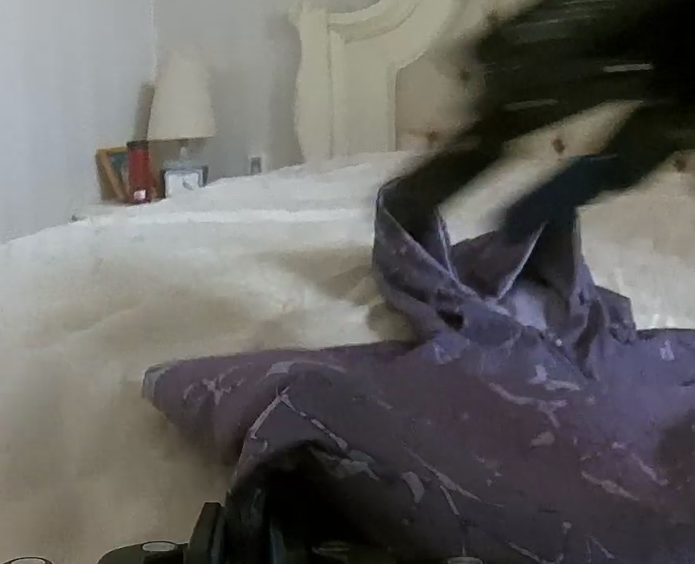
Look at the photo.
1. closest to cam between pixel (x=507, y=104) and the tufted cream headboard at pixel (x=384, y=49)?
Pixel (x=507, y=104)
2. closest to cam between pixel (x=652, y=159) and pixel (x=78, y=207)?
Pixel (x=652, y=159)
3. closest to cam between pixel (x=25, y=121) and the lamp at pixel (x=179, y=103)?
Pixel (x=25, y=121)
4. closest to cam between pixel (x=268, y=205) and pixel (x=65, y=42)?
Pixel (x=268, y=205)
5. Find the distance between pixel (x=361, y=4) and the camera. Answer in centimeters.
142 cm
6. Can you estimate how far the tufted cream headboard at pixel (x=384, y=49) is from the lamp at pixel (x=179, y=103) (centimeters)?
56 cm
